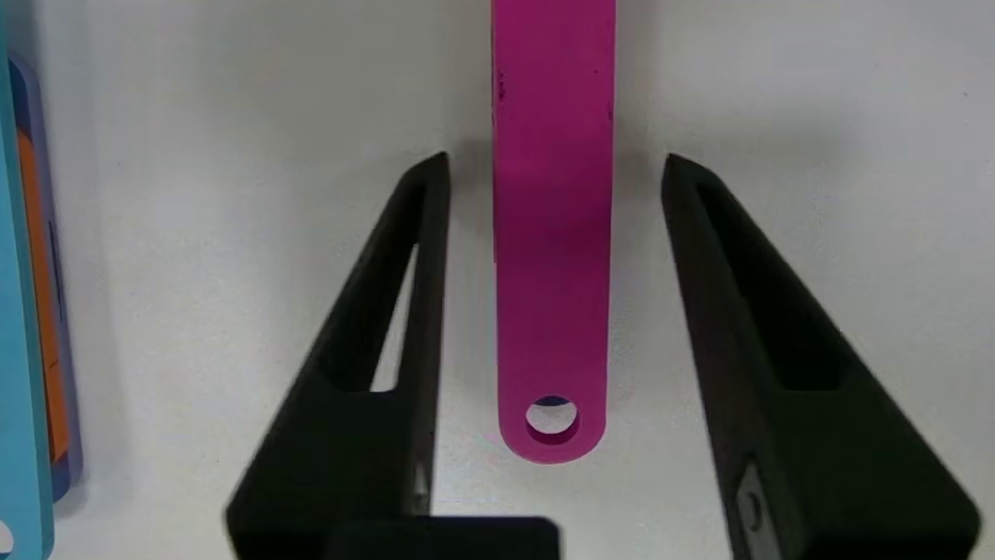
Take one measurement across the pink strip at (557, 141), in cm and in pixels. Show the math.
Physical size ≈ 2.0 cm
Endpoints: (493, 141), (613, 141)
Size in the image = 613 - 493 = 120 px
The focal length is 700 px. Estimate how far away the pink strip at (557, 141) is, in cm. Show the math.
Distance = focal length * physical size / size in the image = 700 * 2.0 / 120 = 11.7 cm
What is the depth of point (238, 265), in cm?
12.5
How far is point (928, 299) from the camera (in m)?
0.129
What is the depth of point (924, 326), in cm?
13.0
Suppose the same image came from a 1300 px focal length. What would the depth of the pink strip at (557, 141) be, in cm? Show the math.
Distance = focal length * physical size / size in the image = 1300 * 2.0 / 120 = 21.7 cm
